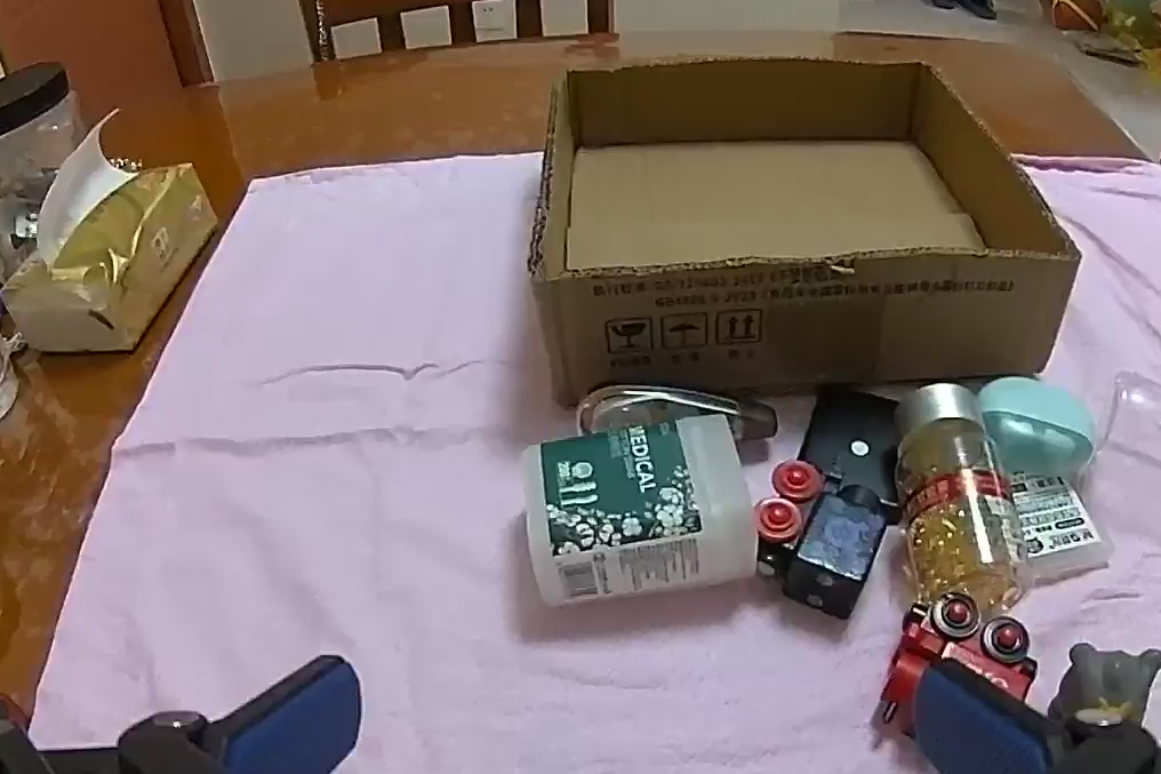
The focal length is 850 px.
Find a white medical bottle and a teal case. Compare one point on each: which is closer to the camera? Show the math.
White medical bottle: at (632, 511), depth ≈ 30.5 cm
Teal case: at (1037, 420), depth ≈ 34.1 cm
Depths: 30.5 < 34.1
Closer: white medical bottle
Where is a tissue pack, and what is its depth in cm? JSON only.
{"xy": [111, 255], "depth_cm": 42.3}
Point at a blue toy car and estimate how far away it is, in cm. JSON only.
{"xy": [833, 548], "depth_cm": 30.8}
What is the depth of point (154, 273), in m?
0.455
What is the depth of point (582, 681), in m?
0.305
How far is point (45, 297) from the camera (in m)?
0.413
